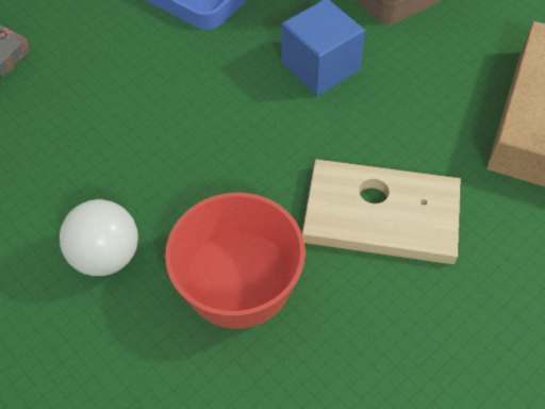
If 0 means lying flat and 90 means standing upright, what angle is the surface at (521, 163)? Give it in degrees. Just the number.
90

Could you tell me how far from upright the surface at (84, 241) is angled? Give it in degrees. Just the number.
54

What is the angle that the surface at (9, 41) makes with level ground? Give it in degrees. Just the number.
9

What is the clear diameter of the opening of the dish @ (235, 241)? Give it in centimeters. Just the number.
6.5

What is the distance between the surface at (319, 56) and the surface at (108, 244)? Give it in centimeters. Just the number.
16.7

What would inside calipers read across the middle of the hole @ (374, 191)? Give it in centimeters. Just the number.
1.7

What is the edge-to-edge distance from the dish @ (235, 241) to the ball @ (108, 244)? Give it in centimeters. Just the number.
2.0

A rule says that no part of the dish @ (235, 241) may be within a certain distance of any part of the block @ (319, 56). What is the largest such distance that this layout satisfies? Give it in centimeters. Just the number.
10.1

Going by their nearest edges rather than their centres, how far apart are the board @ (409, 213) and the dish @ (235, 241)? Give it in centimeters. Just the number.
1.0

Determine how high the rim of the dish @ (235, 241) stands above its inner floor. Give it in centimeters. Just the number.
2.7

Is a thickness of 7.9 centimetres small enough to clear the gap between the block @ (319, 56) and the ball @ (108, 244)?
Yes.

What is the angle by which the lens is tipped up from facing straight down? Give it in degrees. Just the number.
33

